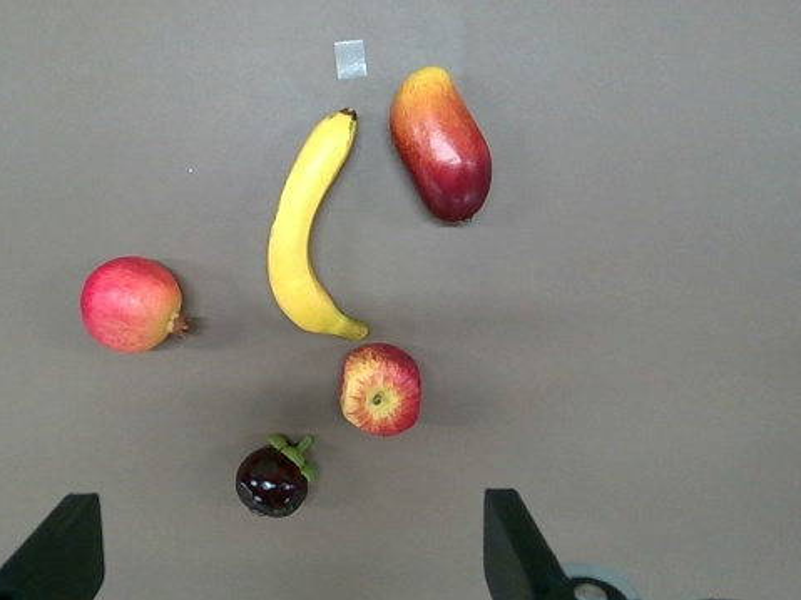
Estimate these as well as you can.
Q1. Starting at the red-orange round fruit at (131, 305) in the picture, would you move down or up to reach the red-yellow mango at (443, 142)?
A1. up

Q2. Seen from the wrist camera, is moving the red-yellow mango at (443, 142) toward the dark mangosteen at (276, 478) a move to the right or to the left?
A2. left

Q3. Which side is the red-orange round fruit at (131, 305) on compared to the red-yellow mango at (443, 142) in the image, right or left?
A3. left

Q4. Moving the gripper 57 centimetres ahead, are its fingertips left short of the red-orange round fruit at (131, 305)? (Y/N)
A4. N

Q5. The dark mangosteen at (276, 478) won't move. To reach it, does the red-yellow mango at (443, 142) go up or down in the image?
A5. down

